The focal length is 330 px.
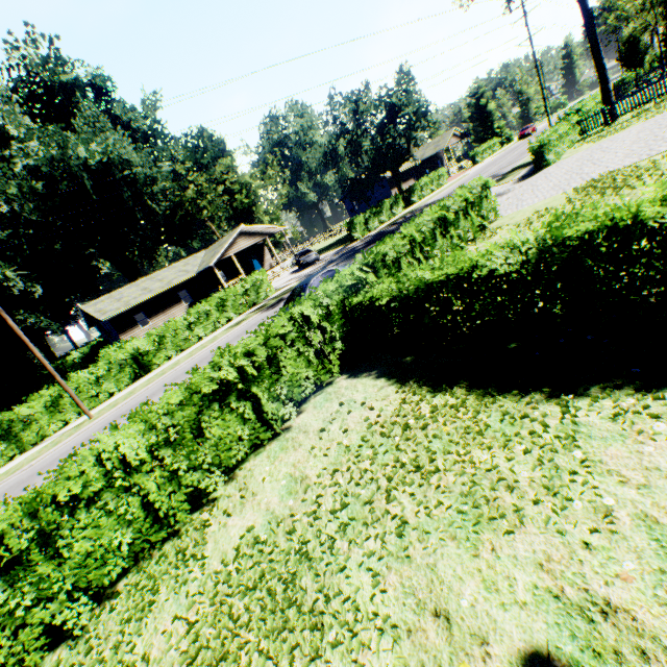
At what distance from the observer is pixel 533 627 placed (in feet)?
8.63

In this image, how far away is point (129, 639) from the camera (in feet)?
14.3

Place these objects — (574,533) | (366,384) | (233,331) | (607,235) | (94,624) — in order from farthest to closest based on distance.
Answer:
(233,331), (366,384), (94,624), (607,235), (574,533)

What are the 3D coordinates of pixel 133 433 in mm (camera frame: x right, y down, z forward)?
(-3256, 1624, 5441)

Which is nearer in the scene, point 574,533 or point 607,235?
point 574,533

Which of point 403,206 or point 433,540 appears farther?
point 403,206

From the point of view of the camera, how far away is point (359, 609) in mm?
3369

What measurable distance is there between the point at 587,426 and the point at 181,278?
125 feet

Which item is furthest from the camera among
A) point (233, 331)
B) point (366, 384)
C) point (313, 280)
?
point (233, 331)

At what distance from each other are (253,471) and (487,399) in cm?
443

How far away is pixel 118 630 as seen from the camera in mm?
4488

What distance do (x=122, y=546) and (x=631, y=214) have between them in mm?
8566

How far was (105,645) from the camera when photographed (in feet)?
14.6

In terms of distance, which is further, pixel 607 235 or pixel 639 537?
pixel 607 235

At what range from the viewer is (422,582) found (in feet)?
11.0

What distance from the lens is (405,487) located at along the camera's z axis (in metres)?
4.48

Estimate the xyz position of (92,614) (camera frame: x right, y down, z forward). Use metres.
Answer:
(-3.59, 4.18, 4.96)

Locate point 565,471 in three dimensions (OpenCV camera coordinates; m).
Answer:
(2.49, 1.49, 3.59)

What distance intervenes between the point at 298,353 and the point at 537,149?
22.3 metres

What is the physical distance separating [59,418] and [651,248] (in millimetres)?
23982

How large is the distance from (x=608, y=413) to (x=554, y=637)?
2.50 m

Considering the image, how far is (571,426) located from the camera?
3924mm

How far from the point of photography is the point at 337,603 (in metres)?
3.55
